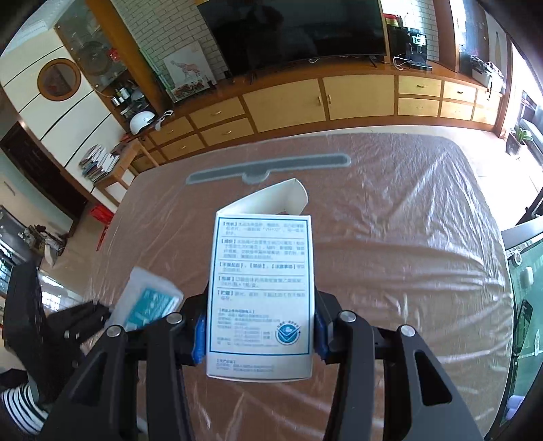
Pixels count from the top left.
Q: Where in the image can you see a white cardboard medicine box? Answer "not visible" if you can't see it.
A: [260, 292]
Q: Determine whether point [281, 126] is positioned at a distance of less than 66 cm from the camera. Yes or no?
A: No
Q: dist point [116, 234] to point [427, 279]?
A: 49.0 cm
